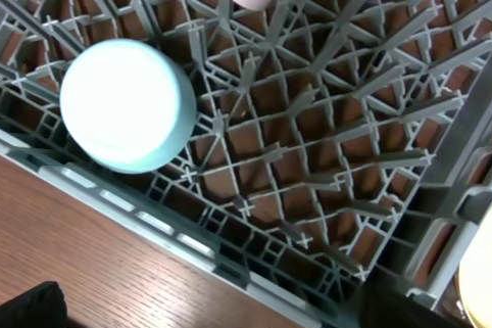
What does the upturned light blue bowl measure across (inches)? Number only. 4.4
